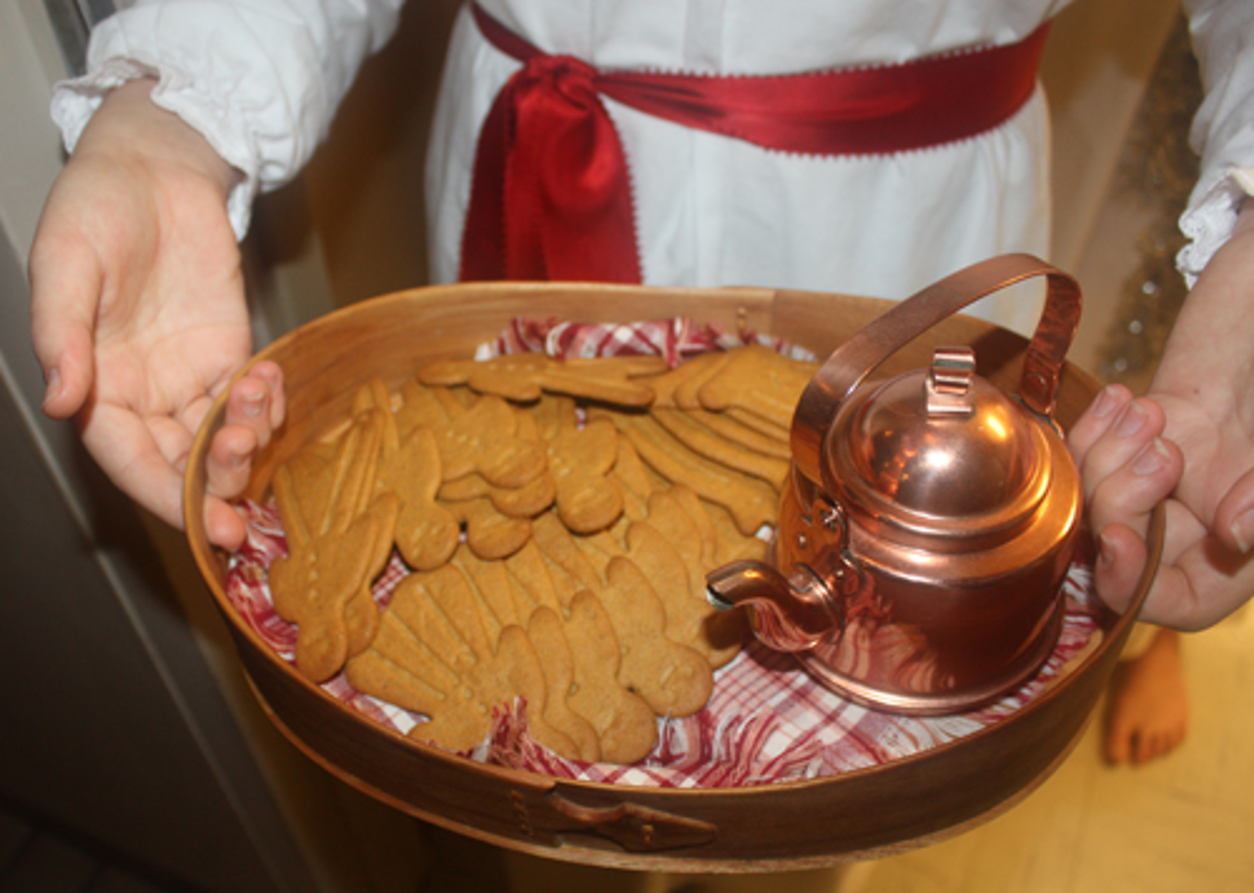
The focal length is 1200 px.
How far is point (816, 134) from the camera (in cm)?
59.4
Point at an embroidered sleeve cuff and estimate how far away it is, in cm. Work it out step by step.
Position in the image: (174, 101)
Edges: (63, 81), (259, 179)
Size in the image = √((259 − 63)² + (179 − 81)²) = 219 px
Physical size ≈ 10.4 cm
Distance from the camera = focal length × physical size ÷ size in the image = 1200 × 10.4 ÷ 219 = 57.0 cm
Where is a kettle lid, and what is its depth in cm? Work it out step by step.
Position in the image: (939, 452)
Edges: (831, 435), (1049, 470)
Size in the image = √((1049 − 831)² + (470 − 435)²) = 221 px
Physical size ≈ 7.7 cm
Distance from the camera = focal length × physical size ÷ size in the image = 1200 × 7.7 ÷ 221 = 41.8 cm
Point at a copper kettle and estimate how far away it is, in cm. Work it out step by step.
Position in the image: (924, 515)
Edges: (864, 701), (1009, 259)
Size in the image = √((1009 − 864)² + (701 − 259)²) = 465 px
Physical size ≈ 16.3 cm
Distance from the camera = focal length × physical size ÷ size in the image = 1200 × 16.3 ÷ 465 = 42.1 cm
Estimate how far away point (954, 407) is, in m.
0.411
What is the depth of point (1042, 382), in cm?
47.9
